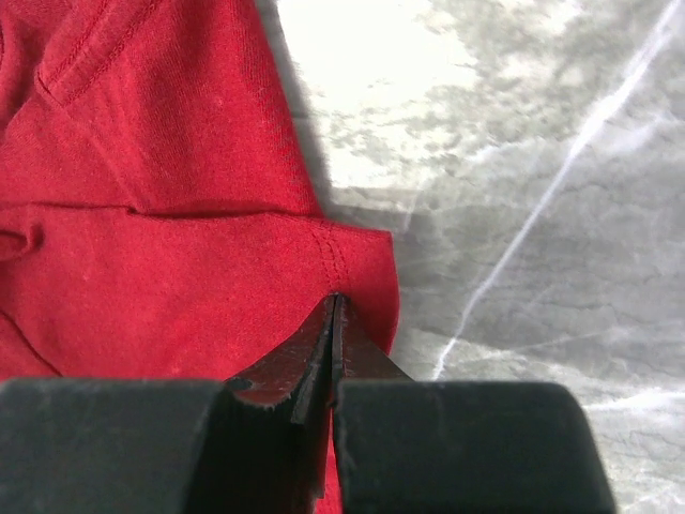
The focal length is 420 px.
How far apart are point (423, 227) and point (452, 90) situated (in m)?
0.040

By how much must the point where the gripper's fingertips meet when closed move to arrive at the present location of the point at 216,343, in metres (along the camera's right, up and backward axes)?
(-0.050, -0.018, -0.024)

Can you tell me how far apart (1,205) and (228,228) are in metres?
0.126

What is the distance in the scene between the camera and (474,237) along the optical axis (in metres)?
0.127

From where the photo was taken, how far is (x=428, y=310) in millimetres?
143

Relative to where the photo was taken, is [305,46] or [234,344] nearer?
[305,46]

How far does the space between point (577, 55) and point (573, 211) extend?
0.130 ft

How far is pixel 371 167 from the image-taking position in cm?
12.6

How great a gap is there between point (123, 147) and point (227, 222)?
4.7cm

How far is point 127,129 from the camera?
5.68 inches

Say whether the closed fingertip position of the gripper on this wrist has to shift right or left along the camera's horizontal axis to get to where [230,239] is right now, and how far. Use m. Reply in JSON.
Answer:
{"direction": "left", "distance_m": 0.037}

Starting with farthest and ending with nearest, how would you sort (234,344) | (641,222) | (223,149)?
(234,344), (223,149), (641,222)

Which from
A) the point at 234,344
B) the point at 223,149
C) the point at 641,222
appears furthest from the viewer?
the point at 234,344

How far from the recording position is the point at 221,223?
0.148m

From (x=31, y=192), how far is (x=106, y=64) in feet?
0.266

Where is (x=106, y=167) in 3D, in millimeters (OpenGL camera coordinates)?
(-94, 33, -160)

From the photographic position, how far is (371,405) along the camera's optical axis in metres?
0.033

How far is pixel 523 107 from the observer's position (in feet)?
0.351

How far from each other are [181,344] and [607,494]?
7.04 inches

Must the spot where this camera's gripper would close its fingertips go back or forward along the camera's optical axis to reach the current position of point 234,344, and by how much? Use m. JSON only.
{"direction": "forward", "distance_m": 0.021}

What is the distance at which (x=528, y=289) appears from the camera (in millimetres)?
129

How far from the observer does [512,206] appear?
11.9 centimetres

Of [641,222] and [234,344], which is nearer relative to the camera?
[641,222]

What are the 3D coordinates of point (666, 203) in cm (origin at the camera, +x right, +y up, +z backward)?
(8.1, 1.3, -10.7)

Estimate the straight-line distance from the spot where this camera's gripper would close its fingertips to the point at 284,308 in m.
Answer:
0.020

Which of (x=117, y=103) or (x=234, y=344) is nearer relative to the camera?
(x=117, y=103)

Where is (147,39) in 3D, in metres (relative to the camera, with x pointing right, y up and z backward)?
(-0.062, 0.065, -0.126)
